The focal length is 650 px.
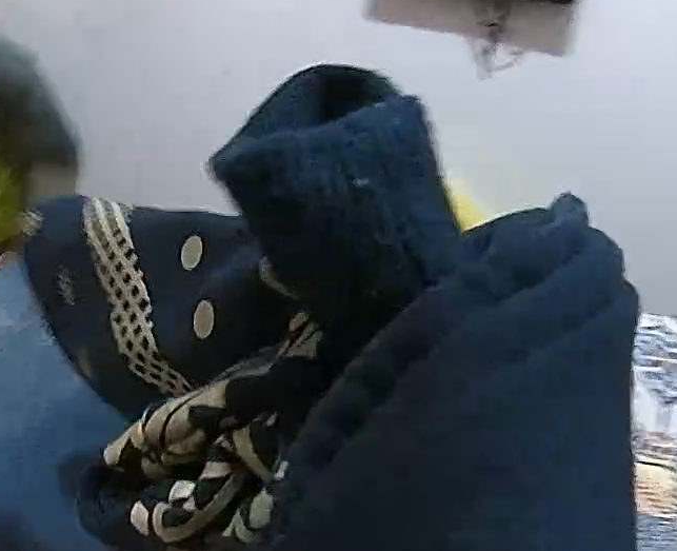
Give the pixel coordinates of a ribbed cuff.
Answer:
(337, 181)

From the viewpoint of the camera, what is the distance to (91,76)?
56.72 inches

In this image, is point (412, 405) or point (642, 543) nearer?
point (412, 405)

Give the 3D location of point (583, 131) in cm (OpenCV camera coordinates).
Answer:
(47.5, -30.2, 121.4)

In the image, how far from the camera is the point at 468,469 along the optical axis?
0.062 meters

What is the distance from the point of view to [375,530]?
0.216 feet

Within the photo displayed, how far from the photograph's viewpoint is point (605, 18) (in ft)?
3.703

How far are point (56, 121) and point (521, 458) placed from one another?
1566 mm

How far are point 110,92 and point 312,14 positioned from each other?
0.517 metres

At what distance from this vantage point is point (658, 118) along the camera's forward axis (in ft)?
3.815

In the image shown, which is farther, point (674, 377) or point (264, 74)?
point (264, 74)

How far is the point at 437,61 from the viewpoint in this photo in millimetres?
1249

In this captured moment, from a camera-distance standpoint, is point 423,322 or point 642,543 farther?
point 642,543

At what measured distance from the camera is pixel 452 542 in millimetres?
62

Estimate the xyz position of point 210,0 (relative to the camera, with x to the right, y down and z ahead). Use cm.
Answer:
(-30.3, -60.3, 131.9)

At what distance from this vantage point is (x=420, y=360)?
0.067 m

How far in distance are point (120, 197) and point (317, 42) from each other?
60.1 centimetres

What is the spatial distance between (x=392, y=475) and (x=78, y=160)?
5.350ft
